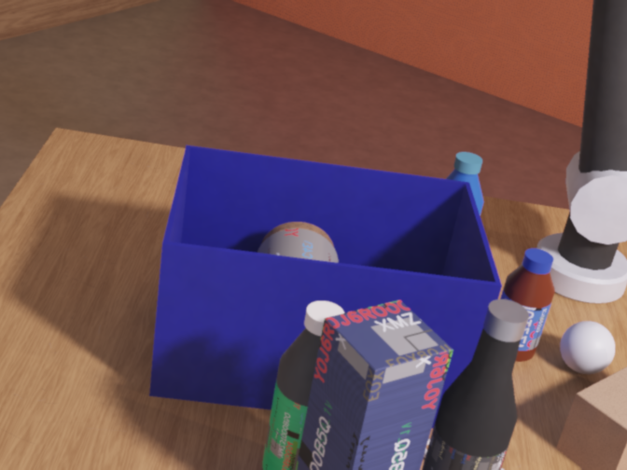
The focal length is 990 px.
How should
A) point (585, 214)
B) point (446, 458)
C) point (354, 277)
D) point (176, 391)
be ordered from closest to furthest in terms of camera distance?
point (446, 458) → point (354, 277) → point (176, 391) → point (585, 214)

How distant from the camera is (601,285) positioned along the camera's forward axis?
3.892 feet

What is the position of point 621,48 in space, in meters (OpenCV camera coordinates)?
(0.332, -0.200, 1.071)

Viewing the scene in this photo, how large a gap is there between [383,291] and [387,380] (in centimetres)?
18.4

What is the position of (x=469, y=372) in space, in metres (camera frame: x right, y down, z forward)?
(0.118, 0.104, 0.751)

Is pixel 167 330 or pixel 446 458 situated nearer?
pixel 446 458

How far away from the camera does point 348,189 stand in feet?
3.434

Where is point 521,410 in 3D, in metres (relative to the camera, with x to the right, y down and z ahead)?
(0.210, 0.178, 1.003)

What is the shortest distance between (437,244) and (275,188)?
0.617ft

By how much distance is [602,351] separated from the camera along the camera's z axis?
1041 millimetres

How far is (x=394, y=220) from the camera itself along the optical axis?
1066mm

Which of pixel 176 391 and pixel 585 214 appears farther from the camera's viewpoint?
pixel 585 214

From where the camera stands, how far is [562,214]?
1.401 metres

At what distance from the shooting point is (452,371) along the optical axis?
3.030 ft

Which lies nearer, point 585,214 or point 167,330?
point 167,330

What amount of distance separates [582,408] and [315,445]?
0.947 feet

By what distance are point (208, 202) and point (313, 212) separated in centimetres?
11.2

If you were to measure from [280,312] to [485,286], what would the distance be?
184 mm

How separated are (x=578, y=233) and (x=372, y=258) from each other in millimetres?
273

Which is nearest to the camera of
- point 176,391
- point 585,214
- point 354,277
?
point 354,277

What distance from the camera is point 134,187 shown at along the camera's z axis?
50.42 inches

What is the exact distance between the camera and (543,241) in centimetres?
124.6

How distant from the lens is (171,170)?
1.338 m
